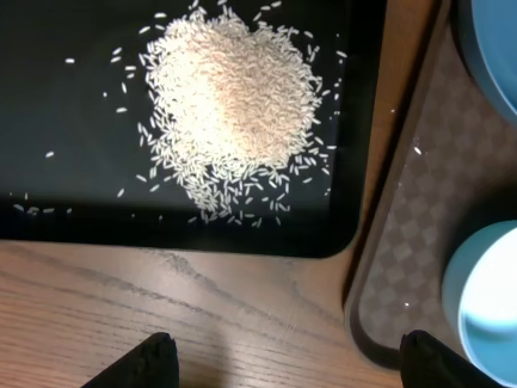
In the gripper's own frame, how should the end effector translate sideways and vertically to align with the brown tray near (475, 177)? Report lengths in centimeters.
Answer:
The sideways and vertical offset from the gripper's axis to the brown tray near (475, 177) is 13.9 centimetres to the right and 2.7 centimetres down.
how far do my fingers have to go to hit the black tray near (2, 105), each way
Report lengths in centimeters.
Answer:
17.4 centimetres to the left, 2.9 centimetres up and 17.2 centimetres forward, relative to the hand.
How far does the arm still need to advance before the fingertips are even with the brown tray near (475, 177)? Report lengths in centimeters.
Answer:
About 19.5 centimetres.
